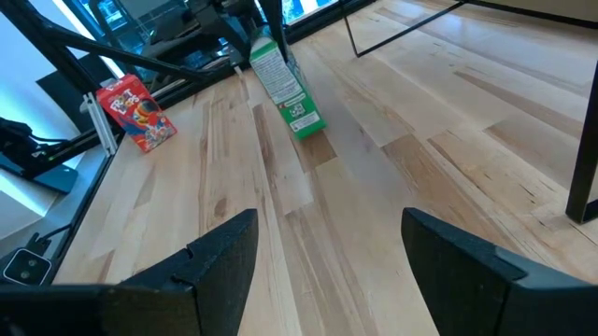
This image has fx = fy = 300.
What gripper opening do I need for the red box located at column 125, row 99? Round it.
About 7 centimetres.

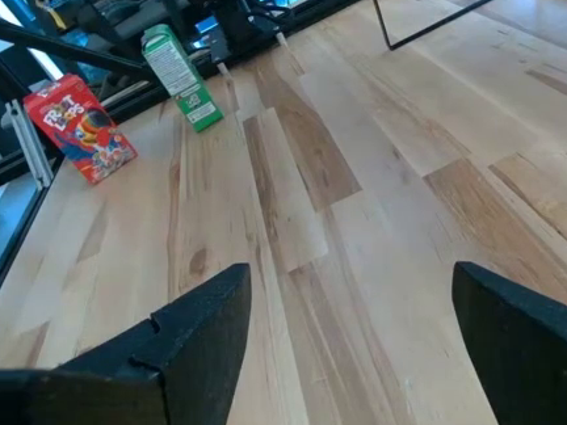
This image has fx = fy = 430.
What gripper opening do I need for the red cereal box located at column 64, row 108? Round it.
About 7 centimetres.

